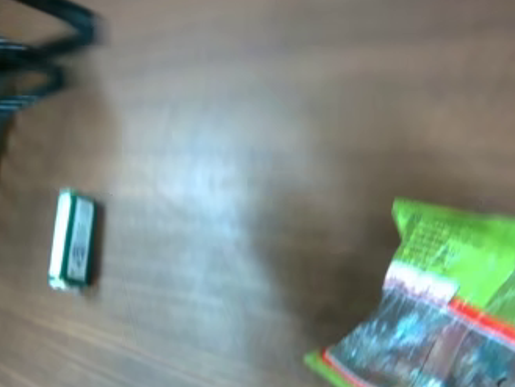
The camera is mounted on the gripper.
The green packet seen at [489, 320] is where the small green box seen at [71, 265] needs to go. Does it have to move closer to the camera or farther from the camera? closer
if the fingers only open to 20 mm, is the small green box seen at [71, 265] narrow enough for them? Write 1 for yes and 0 for no. 0
Must the green packet seen at [489, 320] go left or right to be in the horizontal centre of the picture? left
Pick the green packet seen at [489, 320] as your reference: is the small green box seen at [71, 265] to the left or to the right in the frame? left
